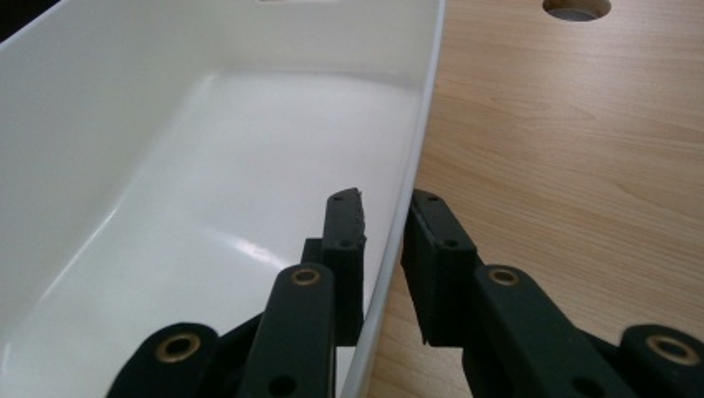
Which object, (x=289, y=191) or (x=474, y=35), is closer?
(x=289, y=191)

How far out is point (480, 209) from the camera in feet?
0.63

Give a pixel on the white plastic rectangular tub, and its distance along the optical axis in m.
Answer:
(166, 150), 0.247 m

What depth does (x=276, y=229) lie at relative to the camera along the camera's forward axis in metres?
0.20

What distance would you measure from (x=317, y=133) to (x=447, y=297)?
17.7cm

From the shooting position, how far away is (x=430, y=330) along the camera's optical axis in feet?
0.26

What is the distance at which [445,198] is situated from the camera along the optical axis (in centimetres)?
20.0

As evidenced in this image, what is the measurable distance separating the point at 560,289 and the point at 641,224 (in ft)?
0.19

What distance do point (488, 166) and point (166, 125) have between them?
0.22 m

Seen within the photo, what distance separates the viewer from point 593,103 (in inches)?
8.90

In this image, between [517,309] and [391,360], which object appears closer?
[517,309]

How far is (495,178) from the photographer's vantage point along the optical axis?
0.20 m

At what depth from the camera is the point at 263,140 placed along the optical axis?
0.24 meters

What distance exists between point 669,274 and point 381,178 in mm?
142

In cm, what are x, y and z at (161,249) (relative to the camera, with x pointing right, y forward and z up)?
(-10.6, 20.2, -2.8)

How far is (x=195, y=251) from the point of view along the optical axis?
0.20m

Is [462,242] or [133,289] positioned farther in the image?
[133,289]

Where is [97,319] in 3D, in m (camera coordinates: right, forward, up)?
(-0.129, 0.182, -0.061)
